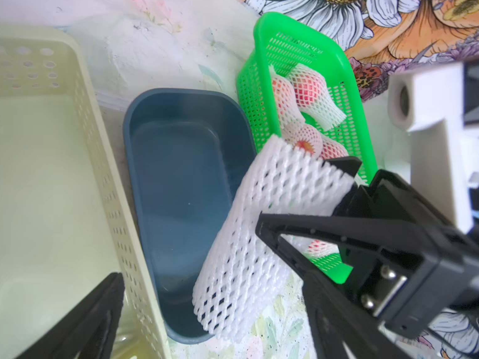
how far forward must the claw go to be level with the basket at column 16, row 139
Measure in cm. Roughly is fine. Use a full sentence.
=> The along-axis distance from the fingertips to the basket at column 16, row 139 works out to 13 centimetres.
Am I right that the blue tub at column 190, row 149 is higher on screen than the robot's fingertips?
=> Yes.
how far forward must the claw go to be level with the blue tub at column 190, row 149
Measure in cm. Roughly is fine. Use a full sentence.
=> The along-axis distance from the fingertips to the blue tub at column 190, row 149 works out to 22 centimetres.
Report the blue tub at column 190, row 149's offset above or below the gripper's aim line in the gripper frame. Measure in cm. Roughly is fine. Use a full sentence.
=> The up/down move of the end effector in its own frame that lines it up with the blue tub at column 190, row 149 is 3 centimetres down.
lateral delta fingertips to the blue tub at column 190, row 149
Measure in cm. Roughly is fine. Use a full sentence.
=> The left/right displacement of the blue tub at column 190, row 149 relative to the tool tip is 4 centimetres left.
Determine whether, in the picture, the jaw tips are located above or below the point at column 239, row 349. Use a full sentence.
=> In the picture, the jaw tips are above the point at column 239, row 349.
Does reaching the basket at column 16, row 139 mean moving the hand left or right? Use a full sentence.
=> The lateral correction needed for the basket at column 16, row 139 is to the left.
